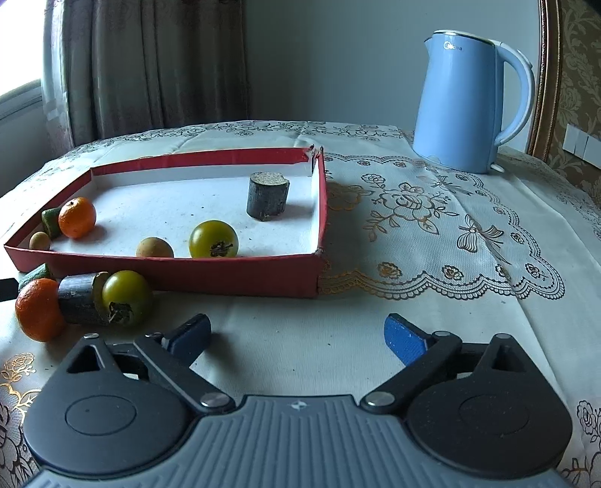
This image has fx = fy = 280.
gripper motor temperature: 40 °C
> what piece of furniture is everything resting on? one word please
table
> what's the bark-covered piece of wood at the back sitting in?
it's sitting in the shallow box with the red rim.
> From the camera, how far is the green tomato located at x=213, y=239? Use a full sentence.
The range from the camera to the green tomato located at x=213, y=239 is 175 mm.
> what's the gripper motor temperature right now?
40 °c
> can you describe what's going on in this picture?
a black gripper faces a table covered with a pale, flower-patterned cloth. a shallow box with red sides holds some small round fruits and a piece of cut wood, with more items lying just in front of it. a blue kettle or jug stands toward the back right, and there's a grey curtain by the window.
